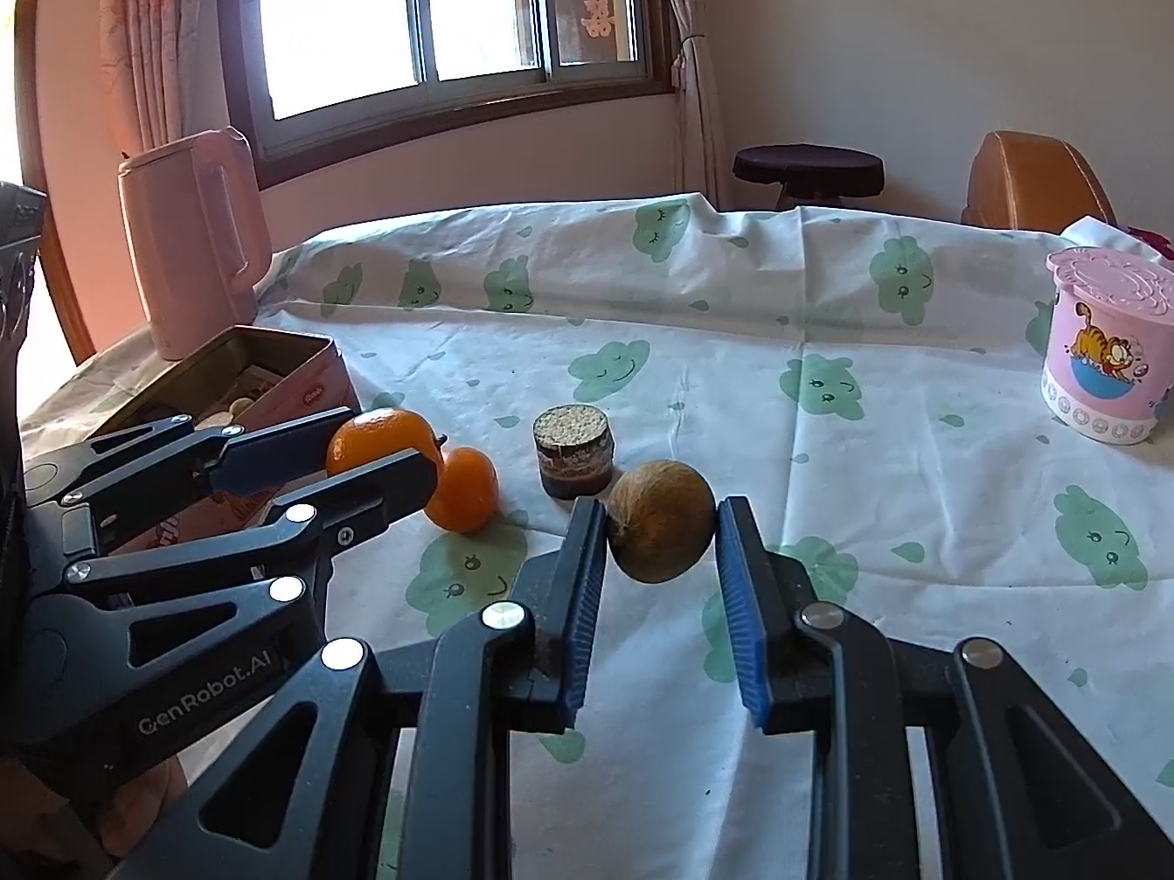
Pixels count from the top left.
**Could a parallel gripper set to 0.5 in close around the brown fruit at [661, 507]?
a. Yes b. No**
b

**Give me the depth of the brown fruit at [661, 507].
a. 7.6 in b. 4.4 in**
b

